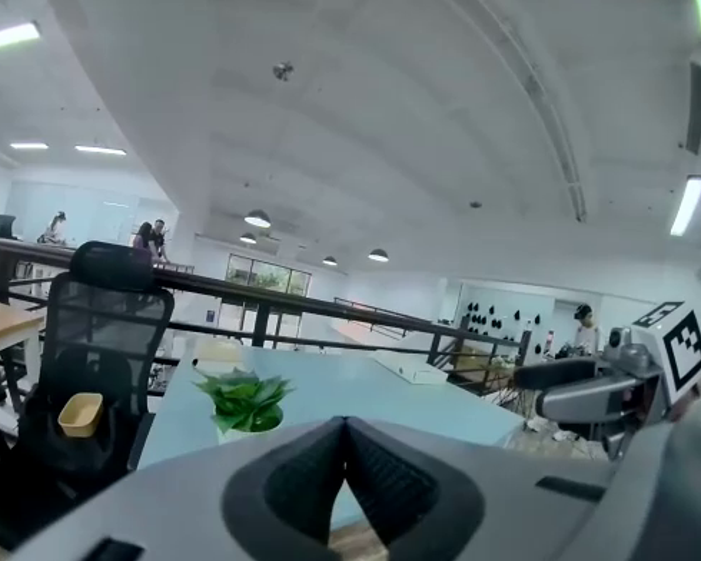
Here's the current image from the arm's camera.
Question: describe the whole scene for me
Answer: A gripper is pointed at a pale blue table with a leafy potted plant and a flat white box on it. A black mesh office chair with a yellow container on its seat is on the left, and another gripper with a black-and-white marker is on the right. Behind a railing there's a bright white room with hanging lamps and a few people.

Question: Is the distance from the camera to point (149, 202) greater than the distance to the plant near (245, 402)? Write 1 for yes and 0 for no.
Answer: 1

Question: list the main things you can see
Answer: A table with a potted plant and a white box, a black mesh chair holding a yellow container, a railing, hanging lamps, a few people, and gripper parts, one with a black-and-white marker.

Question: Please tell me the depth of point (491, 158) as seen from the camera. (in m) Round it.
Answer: approx. 2.7 m

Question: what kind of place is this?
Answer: an open indoor office or workshop space

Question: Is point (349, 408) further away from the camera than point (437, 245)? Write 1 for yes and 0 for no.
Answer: 0

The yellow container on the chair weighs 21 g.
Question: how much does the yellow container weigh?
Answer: 21 g

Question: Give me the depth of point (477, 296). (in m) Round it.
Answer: approx. 5.4 m

